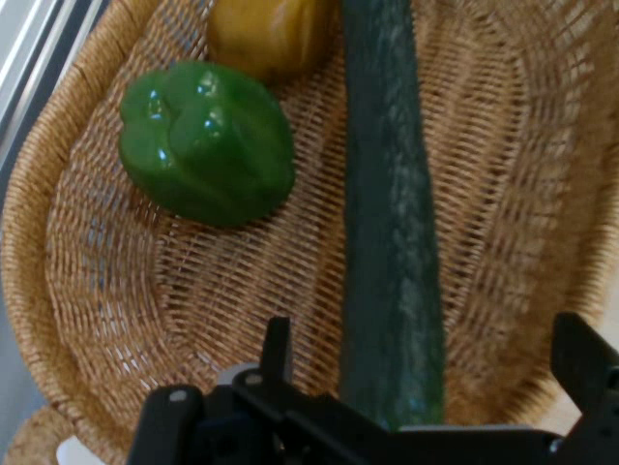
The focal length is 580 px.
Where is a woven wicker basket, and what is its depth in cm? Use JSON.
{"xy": [127, 320], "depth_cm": 30.7}
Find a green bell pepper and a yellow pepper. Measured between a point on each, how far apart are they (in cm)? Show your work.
Green bell pepper: at (208, 144), depth ~ 25.7 cm
Yellow pepper: at (266, 34), depth ~ 31.0 cm
Gap in the image plane ~ 6.9 cm
Depth gap = 31.0 - 25.7 = 5.3 cm
Distance = sqrt(gap in the image plane**2 + depth gap**2) = sqrt(6.9**2 + 5.3**2) = 8.7 cm
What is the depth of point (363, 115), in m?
0.262
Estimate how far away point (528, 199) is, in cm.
30.7
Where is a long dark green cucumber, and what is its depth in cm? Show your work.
Position in the image: (393, 242)
Edges: (345, 214), (433, 214)
Apparent span = 433 - 345 = 88 px
Physical span ~ 3.7 cm
Depth = focal length * physical span / apparent span = 580 * 3.7 / 88 = 24.4 cm
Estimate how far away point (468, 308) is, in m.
0.294
